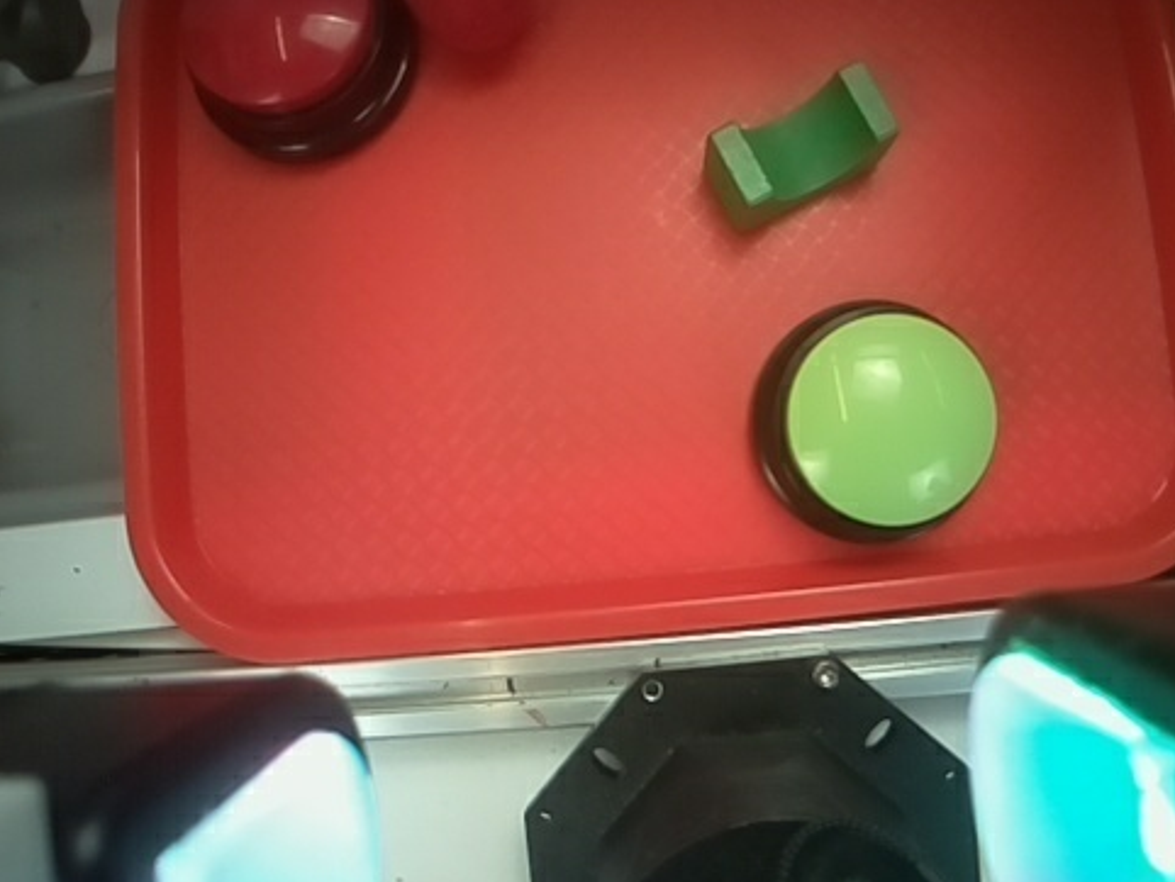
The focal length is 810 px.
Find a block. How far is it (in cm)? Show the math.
Position in the image: (795, 144)
Endpoints: (785, 118), (823, 194)
Size in pixels = sqrt((823 - 785)^2 + (194 - 118)^2) = 85 px
Actual size ≈ 3.2 cm
Distance = focal length * actual size / size in pixels = 810 * 3.2 / 85 = 30.5 cm
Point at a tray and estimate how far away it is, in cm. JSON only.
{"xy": [552, 549], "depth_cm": 29.3}
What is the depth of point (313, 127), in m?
0.291
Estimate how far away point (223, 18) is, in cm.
27.6
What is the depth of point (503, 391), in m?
0.298
